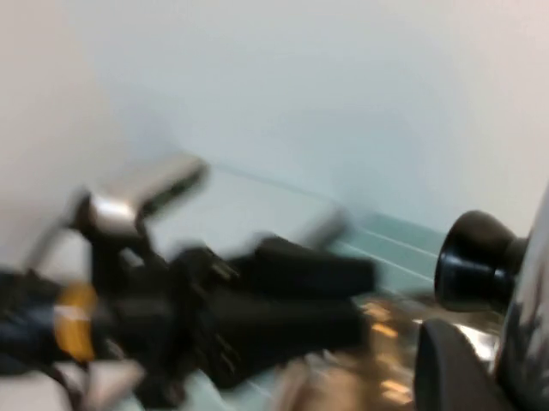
> Please tell me the depth of the point at x=490, y=204 as seen from the camera. I need it in mm. Roughly is fine.
650
> Is the point at x=75, y=317 nearer the camera than the point at x=165, y=222 is? True or false?
True
> distance from the point at x=159, y=138 to the point at x=165, y=222 in mm? Roughly is fine.
199
